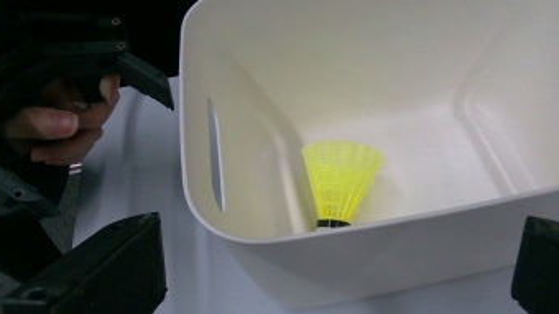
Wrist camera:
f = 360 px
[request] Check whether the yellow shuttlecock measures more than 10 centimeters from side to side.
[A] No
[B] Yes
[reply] [A]
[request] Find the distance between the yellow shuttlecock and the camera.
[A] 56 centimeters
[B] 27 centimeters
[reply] [B]
